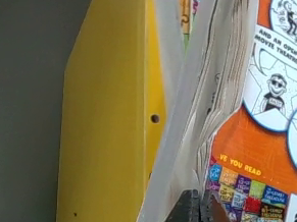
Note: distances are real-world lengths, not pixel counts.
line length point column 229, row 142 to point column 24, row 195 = 0.402 m
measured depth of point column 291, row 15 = 0.208 m
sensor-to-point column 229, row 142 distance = 0.172 m
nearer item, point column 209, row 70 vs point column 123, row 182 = point column 209, row 70
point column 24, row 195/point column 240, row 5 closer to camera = point column 240, row 5
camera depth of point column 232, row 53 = 0.171 m
